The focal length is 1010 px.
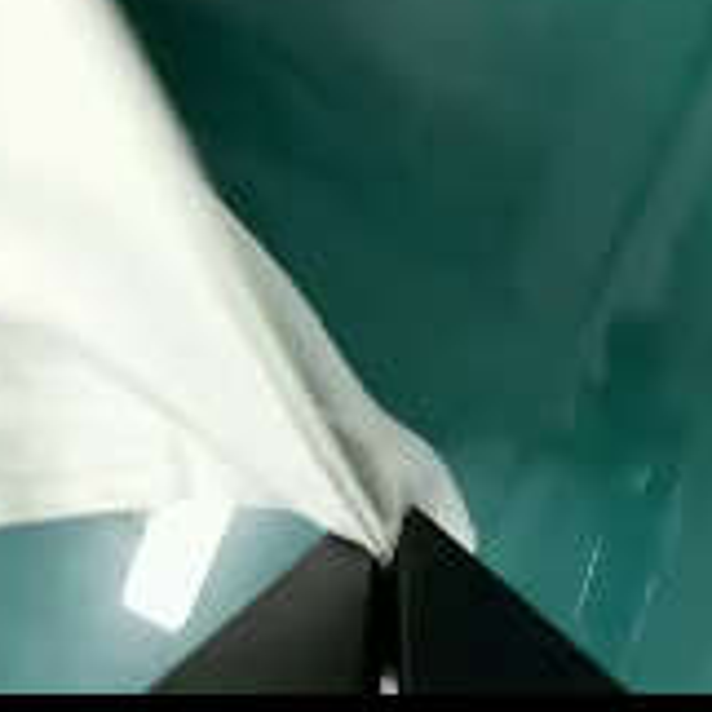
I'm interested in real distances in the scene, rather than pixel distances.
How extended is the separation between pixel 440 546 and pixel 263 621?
0.038 meters

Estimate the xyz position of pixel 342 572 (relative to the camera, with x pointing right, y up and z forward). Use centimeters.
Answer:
(-0.2, -2.9, 13.5)

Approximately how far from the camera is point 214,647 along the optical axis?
0.368ft

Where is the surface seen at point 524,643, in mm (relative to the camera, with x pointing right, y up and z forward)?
(19, -33, 117)

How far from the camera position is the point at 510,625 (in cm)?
12.1

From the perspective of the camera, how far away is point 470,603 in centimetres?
12.7

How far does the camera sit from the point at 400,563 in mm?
141

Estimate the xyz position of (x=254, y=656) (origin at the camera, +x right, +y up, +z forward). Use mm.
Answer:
(-11, -33, 109)

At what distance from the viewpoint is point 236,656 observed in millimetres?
109

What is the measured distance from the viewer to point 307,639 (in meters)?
0.114

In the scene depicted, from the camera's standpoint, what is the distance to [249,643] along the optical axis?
11.2cm

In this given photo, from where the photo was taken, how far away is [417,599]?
0.131 meters

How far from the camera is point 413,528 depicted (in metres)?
0.155
